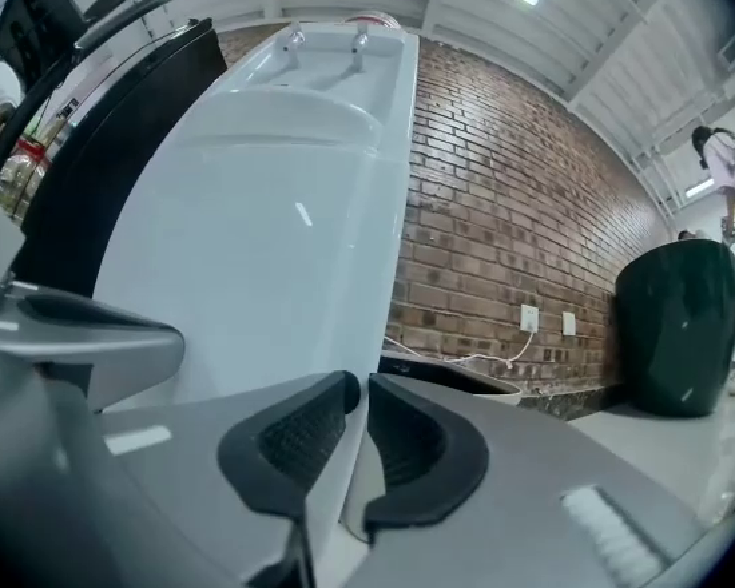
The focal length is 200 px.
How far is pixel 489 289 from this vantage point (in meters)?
0.592

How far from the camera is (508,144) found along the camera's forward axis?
707 millimetres

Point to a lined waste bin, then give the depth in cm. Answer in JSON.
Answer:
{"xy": [456, 372], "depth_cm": 33.5}

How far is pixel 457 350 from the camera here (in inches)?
21.82

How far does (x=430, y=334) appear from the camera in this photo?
0.549 m

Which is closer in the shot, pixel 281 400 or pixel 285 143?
pixel 281 400

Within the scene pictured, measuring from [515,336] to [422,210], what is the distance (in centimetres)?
51.0

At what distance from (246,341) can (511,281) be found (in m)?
0.750

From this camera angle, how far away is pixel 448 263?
1.910ft

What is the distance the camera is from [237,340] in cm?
11.9

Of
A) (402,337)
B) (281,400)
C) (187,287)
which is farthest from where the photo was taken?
(402,337)

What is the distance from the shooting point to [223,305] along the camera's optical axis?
4.71 inches

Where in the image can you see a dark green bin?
(676, 329)

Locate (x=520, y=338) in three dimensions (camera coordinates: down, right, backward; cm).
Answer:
(15.6, 51.2, -58.7)

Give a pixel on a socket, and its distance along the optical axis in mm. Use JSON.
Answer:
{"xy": [529, 321], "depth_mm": 599}

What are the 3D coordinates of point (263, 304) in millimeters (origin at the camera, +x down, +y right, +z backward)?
(7, -68, -123)

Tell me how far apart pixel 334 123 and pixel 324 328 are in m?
0.161

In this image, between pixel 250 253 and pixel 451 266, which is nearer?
pixel 250 253

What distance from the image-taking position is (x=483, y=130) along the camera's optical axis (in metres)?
0.697

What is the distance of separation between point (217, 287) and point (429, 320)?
52.1cm
